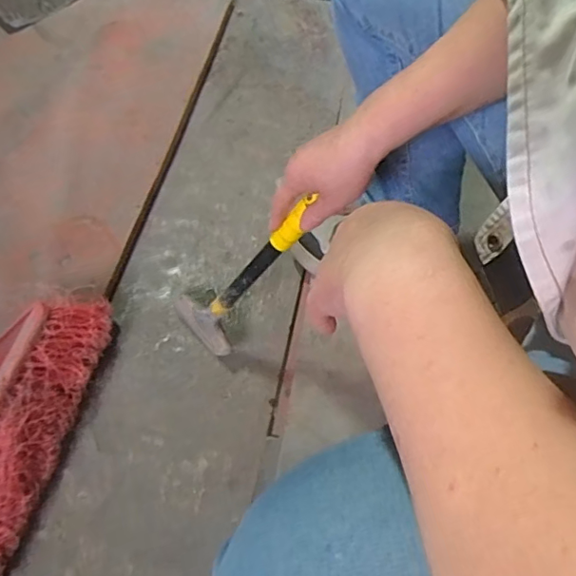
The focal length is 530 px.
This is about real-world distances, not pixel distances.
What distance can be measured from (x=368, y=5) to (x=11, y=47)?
72.3cm

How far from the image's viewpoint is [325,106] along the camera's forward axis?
0.903 m

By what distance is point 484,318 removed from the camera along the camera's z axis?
19.9 cm

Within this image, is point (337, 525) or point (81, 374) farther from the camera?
point (81, 374)

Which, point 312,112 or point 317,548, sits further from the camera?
point 312,112

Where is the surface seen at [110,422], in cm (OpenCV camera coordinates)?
(-21.2, 16.1, 63.5)

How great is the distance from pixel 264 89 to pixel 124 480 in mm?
663

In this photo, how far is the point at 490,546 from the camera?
0.160 m

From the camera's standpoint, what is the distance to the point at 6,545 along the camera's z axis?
1.785 feet

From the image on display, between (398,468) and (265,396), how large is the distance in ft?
1.432

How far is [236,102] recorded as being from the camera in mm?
899

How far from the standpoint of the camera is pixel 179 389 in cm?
66.2

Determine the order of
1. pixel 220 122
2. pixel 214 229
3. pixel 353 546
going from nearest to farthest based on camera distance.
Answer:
1. pixel 353 546
2. pixel 214 229
3. pixel 220 122

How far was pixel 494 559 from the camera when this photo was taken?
0.519 ft

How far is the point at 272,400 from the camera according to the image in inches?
25.86

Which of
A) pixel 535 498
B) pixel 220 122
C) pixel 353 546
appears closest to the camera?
pixel 535 498

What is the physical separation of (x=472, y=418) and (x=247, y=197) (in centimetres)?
66.6

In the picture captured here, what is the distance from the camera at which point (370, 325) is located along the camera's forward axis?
21.2cm

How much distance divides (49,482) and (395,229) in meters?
0.531

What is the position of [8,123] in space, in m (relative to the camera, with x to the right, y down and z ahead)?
(-0.447, -0.263, 0.840)

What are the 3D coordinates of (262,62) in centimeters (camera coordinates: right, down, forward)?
(-4.5, -40.7, 94.8)

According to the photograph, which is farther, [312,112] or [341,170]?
[312,112]

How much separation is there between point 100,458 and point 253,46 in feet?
2.448
